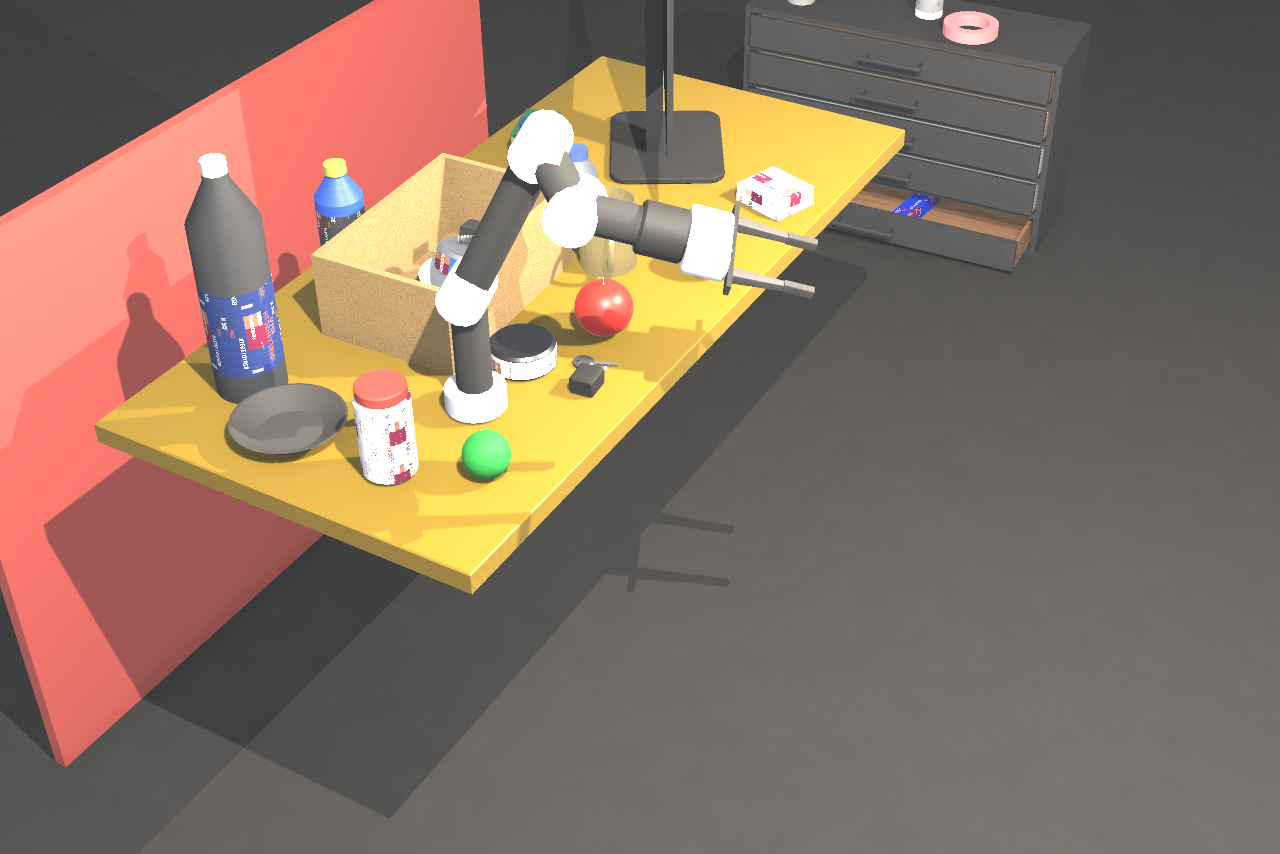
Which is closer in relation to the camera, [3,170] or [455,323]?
[455,323]

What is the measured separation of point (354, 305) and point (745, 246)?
0.560 metres

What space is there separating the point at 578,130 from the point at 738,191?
1.075 ft

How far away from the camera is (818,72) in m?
3.727

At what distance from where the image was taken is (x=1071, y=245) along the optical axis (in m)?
3.778

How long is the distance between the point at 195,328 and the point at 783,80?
5.557 ft

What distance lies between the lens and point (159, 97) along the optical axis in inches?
173.43

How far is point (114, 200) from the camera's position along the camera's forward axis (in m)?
2.320

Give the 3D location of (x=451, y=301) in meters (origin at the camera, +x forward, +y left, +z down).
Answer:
(1.940, 0.215, -0.143)

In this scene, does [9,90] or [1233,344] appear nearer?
[1233,344]

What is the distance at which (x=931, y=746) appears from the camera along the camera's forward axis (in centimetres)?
260.7

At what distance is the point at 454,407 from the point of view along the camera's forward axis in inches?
79.89

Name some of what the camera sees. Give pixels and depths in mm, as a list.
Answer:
- box (775, 193): 2417 mm
- charger (587, 379): 2068 mm

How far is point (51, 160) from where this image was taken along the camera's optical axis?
13.573 feet

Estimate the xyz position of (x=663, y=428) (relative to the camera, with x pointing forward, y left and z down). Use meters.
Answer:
(3.256, -0.045, 0.003)

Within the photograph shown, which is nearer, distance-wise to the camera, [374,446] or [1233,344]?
[374,446]

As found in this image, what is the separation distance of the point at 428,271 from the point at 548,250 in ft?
0.537

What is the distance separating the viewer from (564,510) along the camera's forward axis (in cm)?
306.4
